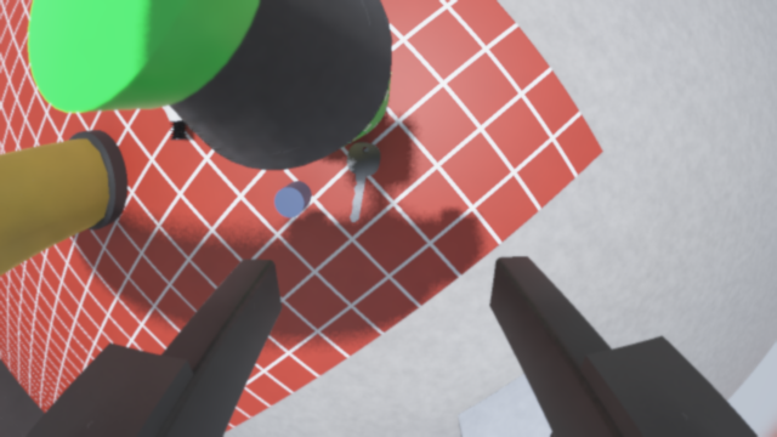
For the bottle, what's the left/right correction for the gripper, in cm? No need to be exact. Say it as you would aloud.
Left two centimetres
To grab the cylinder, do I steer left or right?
Left
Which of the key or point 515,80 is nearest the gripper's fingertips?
The key
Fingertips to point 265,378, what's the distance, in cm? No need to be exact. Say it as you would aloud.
Twenty-four centimetres
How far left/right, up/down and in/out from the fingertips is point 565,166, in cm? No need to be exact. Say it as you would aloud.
Right thirteen centimetres, up three centimetres, forward twelve centimetres
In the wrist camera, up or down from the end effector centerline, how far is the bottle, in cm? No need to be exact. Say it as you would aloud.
Up six centimetres
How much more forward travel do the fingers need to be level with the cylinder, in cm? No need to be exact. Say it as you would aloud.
Ten centimetres
